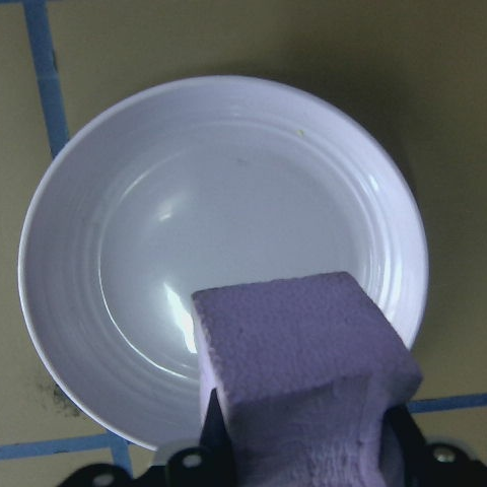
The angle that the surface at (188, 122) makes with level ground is 30°.
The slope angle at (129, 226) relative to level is 8°.
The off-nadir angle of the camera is 17°.
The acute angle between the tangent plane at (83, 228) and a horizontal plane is 31°.
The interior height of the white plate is 2.3cm.
